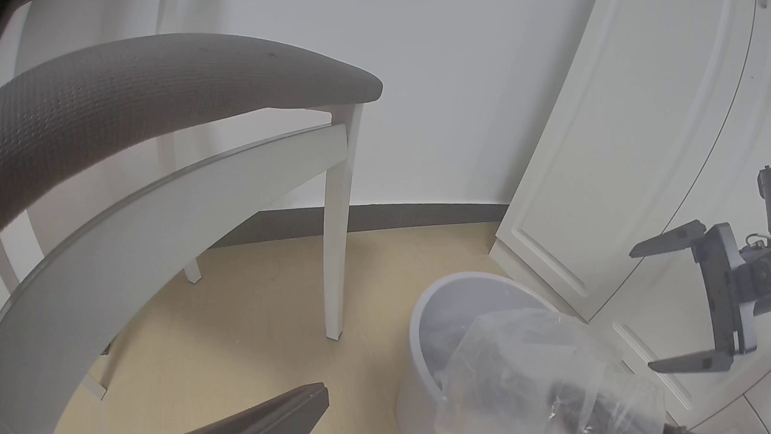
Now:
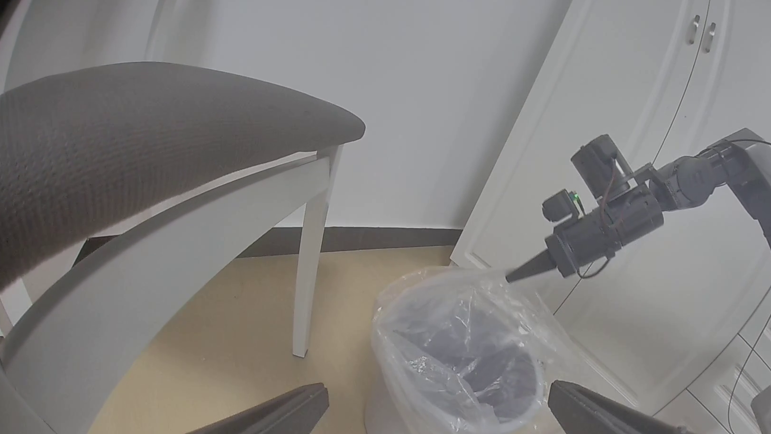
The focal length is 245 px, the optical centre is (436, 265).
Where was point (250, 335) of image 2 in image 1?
[285, 316]
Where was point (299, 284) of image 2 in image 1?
[327, 265]
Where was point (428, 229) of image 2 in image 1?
[472, 205]
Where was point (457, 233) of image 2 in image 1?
[503, 208]
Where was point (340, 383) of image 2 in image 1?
[375, 367]
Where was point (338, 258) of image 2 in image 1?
[377, 236]
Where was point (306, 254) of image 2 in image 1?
[331, 233]
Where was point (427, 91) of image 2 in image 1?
[463, 55]
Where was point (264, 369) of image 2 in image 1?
[296, 352]
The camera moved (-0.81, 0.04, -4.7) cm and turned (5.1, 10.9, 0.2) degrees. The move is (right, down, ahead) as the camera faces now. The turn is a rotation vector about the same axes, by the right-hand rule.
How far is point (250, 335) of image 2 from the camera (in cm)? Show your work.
Match in image 1: (285, 316)
Lens distortion: too large to triangulate
Depth by eye ≈ 42.0 cm
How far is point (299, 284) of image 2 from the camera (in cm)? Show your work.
Match in image 1: (327, 265)
Lens distortion: too large to triangulate
Depth by eye ≈ 35.3 cm
